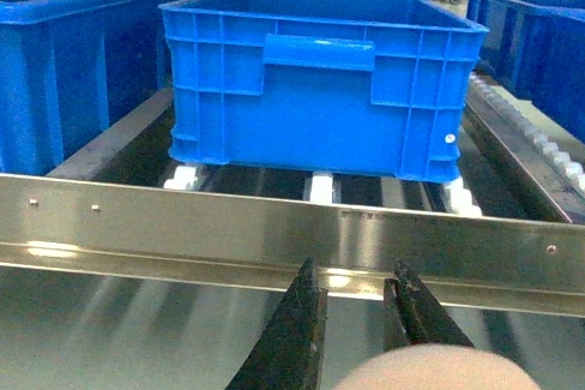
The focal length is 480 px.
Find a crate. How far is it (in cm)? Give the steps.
Position in the image: (312, 79)
Edge pixels: (173, 68), (465, 91)
Span in pixels = √((465 - 173)² + (91 - 68)²) = 293 px
Physical span ≈ 28.8 cm
Distance from the camera = focal length × physical span / span in pixels = 480 × 28.8 / 293 = 47.2 cm
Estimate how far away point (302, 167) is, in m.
0.514
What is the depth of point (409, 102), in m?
0.472
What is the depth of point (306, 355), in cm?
7.4
